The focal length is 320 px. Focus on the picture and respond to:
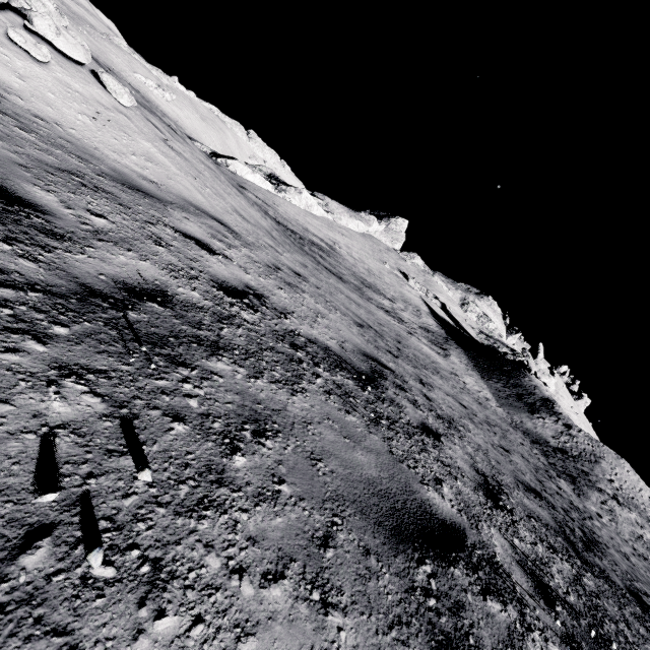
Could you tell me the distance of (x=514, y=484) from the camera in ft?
18.7

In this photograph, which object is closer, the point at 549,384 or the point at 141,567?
the point at 141,567

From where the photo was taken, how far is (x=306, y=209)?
32.5m

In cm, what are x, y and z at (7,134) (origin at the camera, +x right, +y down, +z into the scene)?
(-309, -185, 316)

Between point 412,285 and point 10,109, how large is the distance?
37.1 meters

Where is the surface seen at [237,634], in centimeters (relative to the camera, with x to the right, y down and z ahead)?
(-28, 98, 103)

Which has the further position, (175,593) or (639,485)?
(639,485)

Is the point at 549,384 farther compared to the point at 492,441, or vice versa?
the point at 549,384

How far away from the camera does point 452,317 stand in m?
40.1

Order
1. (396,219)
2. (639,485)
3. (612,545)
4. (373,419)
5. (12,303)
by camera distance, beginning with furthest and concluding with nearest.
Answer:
(396,219), (639,485), (612,545), (373,419), (12,303)

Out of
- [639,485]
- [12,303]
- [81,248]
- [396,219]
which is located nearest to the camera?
[12,303]

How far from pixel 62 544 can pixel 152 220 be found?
3651mm

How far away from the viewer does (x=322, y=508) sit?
178cm

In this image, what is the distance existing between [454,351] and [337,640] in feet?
80.0

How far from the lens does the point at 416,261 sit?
50.1 meters

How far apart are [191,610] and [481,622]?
68.7 inches

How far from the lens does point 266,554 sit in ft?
4.38

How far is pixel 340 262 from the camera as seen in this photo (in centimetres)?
2381

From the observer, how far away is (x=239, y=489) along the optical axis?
153 centimetres

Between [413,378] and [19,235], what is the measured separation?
731 cm

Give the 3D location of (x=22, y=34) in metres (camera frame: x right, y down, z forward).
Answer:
(-4.57, -4.40, 4.91)

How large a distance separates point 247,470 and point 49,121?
558 centimetres

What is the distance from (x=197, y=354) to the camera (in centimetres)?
229
